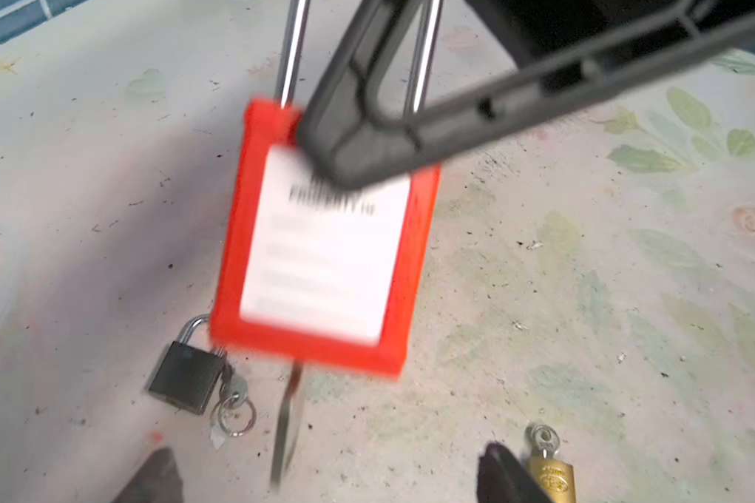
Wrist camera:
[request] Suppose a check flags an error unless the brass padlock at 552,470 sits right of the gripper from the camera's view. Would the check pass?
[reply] Yes.
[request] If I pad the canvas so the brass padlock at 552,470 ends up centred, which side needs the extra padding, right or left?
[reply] Right.
